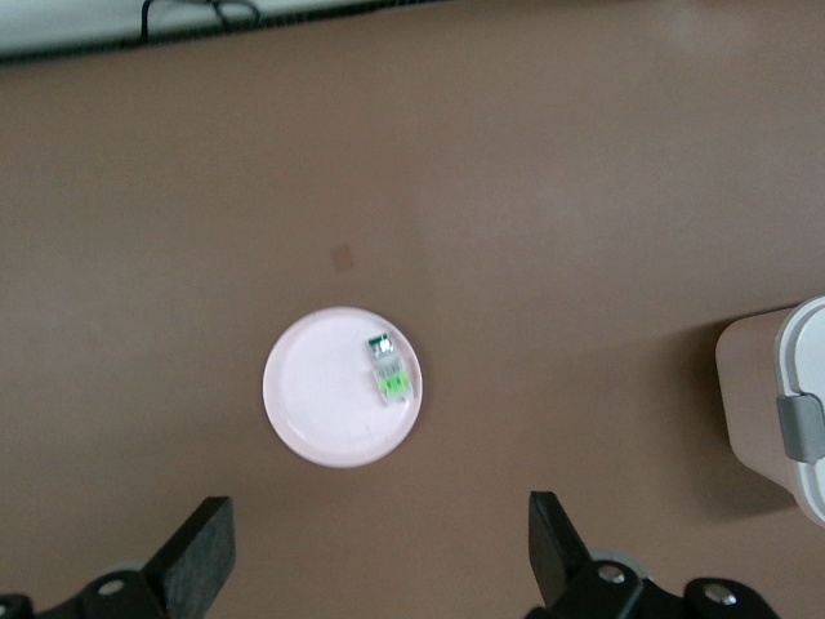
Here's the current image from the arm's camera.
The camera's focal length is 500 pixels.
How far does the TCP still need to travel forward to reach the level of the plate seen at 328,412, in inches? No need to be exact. Roughly 17 in ahead of the tips.
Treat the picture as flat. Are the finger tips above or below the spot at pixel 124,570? The finger tips appear above the spot at pixel 124,570 in the picture.
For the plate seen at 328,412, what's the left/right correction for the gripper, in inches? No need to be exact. About 4 in to the left, I think.
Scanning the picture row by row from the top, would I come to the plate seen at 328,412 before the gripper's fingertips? Yes.
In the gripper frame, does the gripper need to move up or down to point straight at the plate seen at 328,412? You'd move down.
